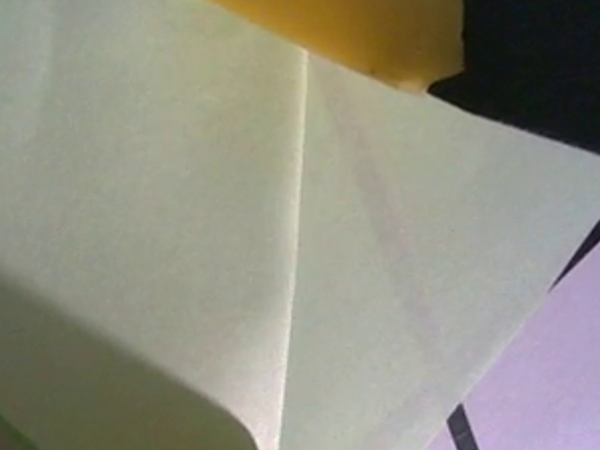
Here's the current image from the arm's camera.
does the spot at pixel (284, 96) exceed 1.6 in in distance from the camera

yes

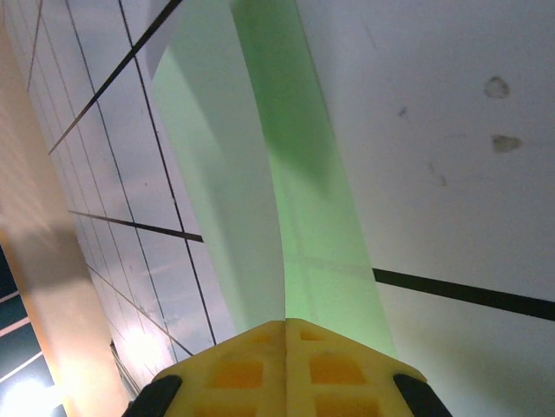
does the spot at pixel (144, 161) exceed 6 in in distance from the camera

yes

